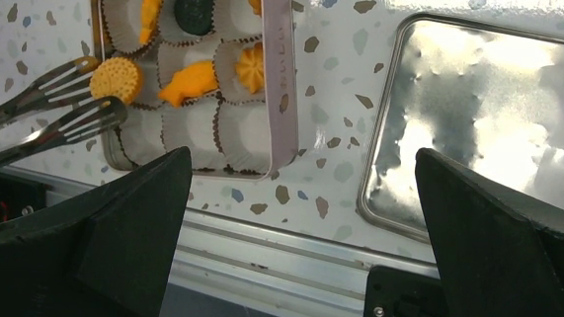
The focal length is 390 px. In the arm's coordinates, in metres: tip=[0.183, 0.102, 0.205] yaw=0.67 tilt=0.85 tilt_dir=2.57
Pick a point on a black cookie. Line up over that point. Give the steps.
Black cookie: pixel (194, 5)
Going straight down, the gripper lands at: (384, 114)
Error right in the image ≈ -0.175 m
Error up in the image ≈ 0.099 m
Image right, in the arm's axes = (cos(yaw), sin(yaw)) = (cos(0.67), sin(0.67)) = (0.784, 0.621)
Image up, in the arm's axes = (-sin(yaw), cos(yaw)) = (-0.621, 0.784)
Move = error right × image right + error up × image up = -0.175 × (0.784, 0.621) + 0.099 × (-0.621, 0.784) = (-0.199, -0.031) m
Goal = tip + move = (0.183, 0.102) + (-0.199, -0.031) = (-0.016, 0.071) m
Distance to move = √((-0.199)² + (-0.031)²) = 0.201 m
Lined up already (within 0.02 m)? 0.201 ≥ 0.02, so no
